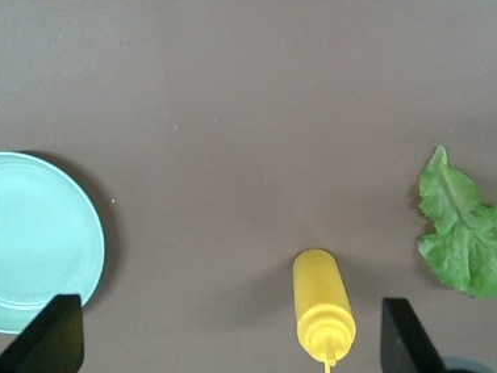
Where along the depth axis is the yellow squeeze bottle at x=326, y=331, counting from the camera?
15.8 inches.

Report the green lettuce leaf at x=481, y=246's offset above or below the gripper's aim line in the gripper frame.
4.4 inches down.

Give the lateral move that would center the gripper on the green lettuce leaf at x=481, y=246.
9.3 inches to the right.

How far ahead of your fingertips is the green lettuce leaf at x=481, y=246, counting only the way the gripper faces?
14.0 inches.

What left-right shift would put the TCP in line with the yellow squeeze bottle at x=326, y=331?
2.3 inches to the right.

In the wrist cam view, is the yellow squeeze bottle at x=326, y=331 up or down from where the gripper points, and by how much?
5.2 inches down.

